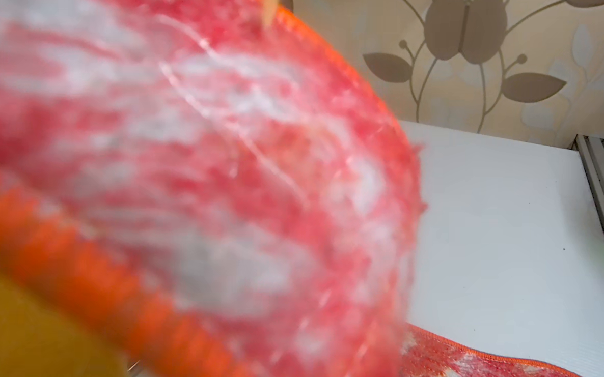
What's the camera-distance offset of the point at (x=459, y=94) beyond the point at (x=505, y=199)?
18.9 centimetres.
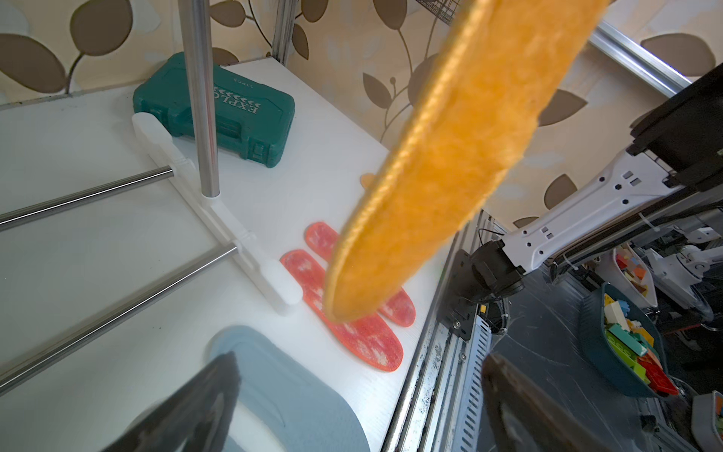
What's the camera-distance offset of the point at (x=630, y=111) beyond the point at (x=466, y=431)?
12.8 centimetres.
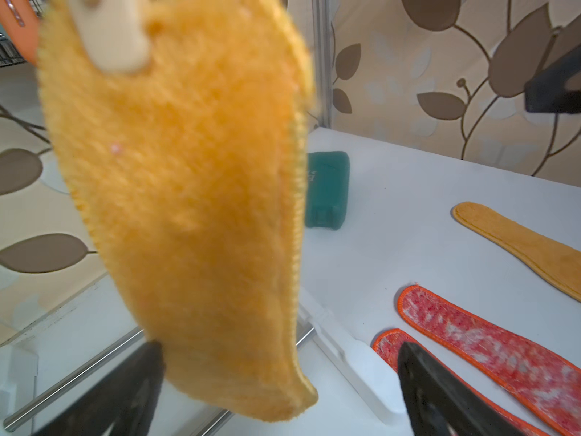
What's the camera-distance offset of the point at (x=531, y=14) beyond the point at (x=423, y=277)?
5.7 centimetres.
